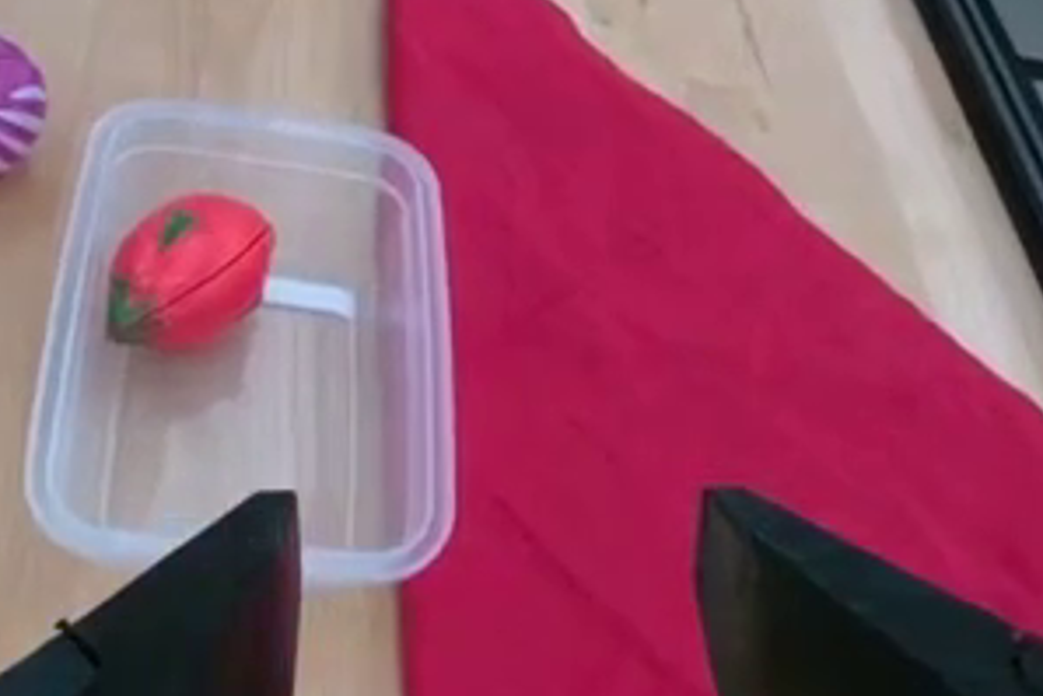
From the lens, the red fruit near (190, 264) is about 36 centimetres away.
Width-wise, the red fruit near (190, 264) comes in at 5 centimetres.
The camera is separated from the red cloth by 45 centimetres.
